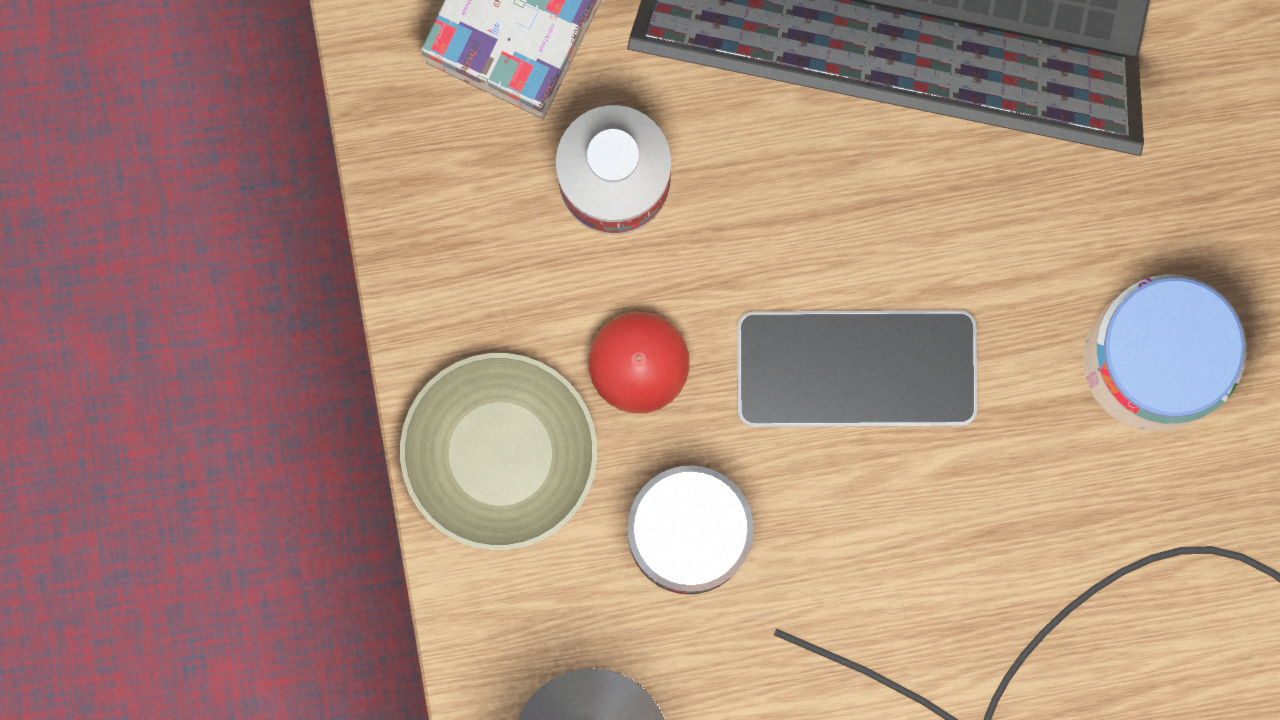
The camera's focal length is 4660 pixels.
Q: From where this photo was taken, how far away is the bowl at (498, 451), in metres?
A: 2.84
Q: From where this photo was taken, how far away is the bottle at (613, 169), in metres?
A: 2.72
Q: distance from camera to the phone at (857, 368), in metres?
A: 2.84
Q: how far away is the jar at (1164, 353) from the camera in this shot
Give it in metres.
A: 2.73
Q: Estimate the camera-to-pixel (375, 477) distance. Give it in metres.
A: 3.48
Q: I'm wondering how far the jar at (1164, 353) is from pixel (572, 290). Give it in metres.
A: 0.37
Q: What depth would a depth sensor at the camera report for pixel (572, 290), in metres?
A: 2.85
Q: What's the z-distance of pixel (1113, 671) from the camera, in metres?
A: 2.83
